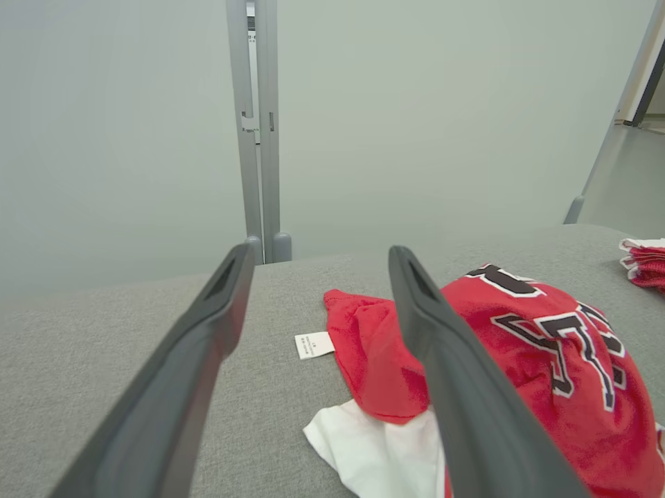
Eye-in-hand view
[request] How much depth separates the surface at (188, 365) from the surface at (533, 164)?
(a) 127 inches (b) 53 inches (c) 82 inches (d) 34 inches
[reply] d
[request] Of the surface at (305, 227) and the surface at (117, 134), which one is farther from the camera?
(a) the surface at (305, 227) (b) the surface at (117, 134)
[reply] a
[request] How much distance separates the camera from the surface at (453, 317)?
(a) 3 inches (b) 7 inches
[reply] a
